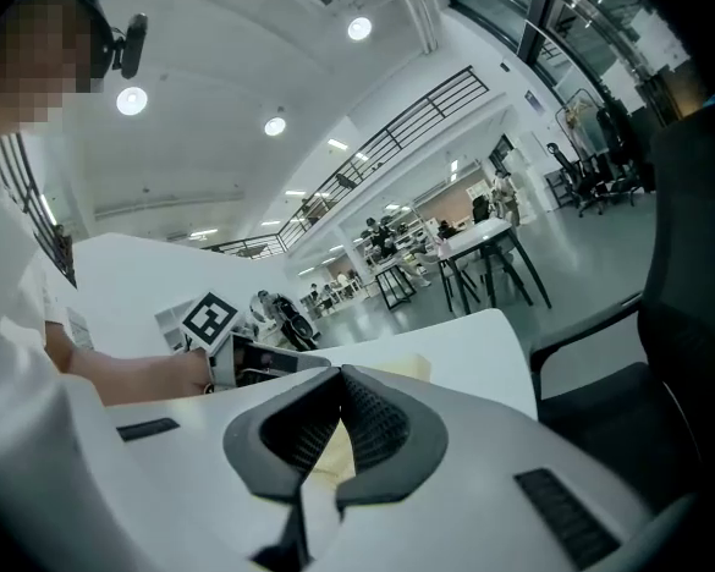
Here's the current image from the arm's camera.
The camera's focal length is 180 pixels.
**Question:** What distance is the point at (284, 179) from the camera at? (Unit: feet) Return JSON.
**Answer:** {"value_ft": 19.9}

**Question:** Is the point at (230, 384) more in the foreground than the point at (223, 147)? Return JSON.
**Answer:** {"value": true}

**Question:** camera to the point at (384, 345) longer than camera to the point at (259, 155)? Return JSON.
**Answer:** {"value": false}

